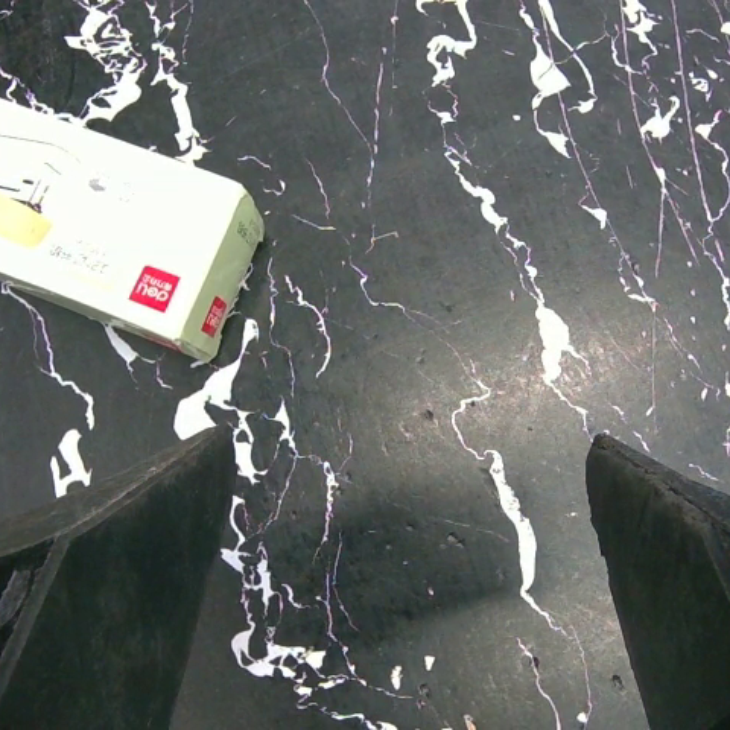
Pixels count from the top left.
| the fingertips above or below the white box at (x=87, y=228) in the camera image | below |
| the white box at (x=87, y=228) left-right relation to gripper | left |
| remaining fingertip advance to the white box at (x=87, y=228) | 3 in |
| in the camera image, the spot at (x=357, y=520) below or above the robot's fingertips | below |
